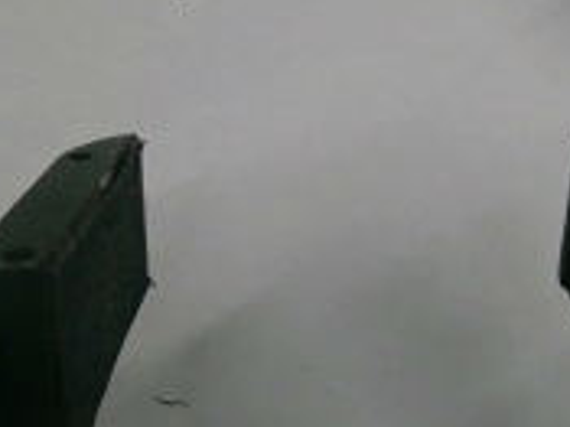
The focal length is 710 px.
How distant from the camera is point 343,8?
0.535ft

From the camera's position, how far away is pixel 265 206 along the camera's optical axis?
133 mm

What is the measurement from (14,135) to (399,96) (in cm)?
7.9

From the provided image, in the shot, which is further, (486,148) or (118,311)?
(486,148)

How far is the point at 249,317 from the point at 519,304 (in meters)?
0.05

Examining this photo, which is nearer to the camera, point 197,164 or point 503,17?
point 197,164

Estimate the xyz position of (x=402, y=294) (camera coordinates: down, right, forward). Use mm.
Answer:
(14, 20, 124)

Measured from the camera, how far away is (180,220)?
0.13 meters

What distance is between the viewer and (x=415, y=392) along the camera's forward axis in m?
0.12

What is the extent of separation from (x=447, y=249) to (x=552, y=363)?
1.00 inches

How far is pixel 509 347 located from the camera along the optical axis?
119 millimetres

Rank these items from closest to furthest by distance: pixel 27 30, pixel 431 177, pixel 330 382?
pixel 330 382 < pixel 431 177 < pixel 27 30

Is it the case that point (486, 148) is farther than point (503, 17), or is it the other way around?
point (503, 17)

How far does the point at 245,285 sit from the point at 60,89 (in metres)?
0.06

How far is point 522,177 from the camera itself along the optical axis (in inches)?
5.41

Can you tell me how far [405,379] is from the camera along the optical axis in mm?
116

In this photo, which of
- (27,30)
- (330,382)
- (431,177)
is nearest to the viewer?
(330,382)

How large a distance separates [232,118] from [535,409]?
0.08 m

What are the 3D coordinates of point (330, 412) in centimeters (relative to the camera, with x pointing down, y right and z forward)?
(3.1, 0.7, 11.3)

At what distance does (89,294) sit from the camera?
76mm

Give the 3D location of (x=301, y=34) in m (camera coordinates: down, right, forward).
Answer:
(-0.041, 0.004, 0.158)

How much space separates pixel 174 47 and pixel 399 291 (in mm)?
74

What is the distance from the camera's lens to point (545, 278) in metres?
0.13
